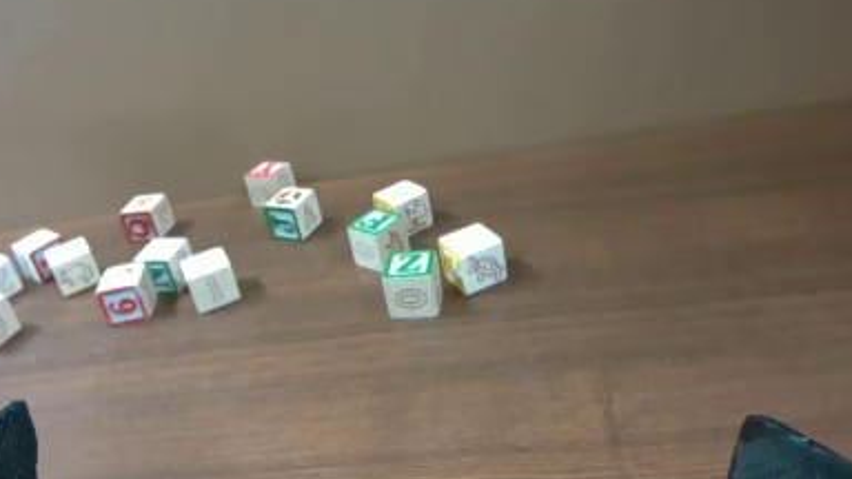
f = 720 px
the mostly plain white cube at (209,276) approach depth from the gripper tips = 13.2 inches
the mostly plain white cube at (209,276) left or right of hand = Left
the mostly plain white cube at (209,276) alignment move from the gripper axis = Left by 4.6 inches, then down by 7.1 inches
